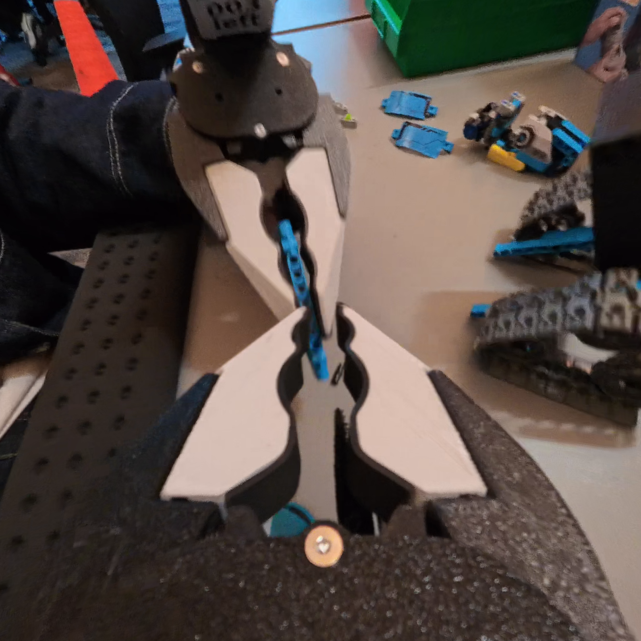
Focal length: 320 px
closer to camera: the spot at pixel <55, 315> or the spot at pixel <561, 312>? Answer in a sentence.
Answer:
The spot at pixel <561, 312> is nearer the lens.
I want to know how far the spot at pixel <613, 225> is from the camera. Answer in centimetres. Answer in a sentence.
Answer:
I'd estimate 15.4 centimeters.
I need to know which of the spot at pixel <358, 333> and the spot at pixel <551, 284> is farther from the camera. Answer in a sentence.
Answer:
The spot at pixel <551, 284> lies farther out.
Tell me the distance between the camera and the spot at pixel <367, 137>. Answer in centimetres. Answer in a sentence.
Answer:
It's 39.4 centimeters away.
Give me the range from the camera to the spot at pixel <61, 97>. Answer in centimetres. Answer in a sentence.
Answer:
Its depth is about 29.2 centimeters.
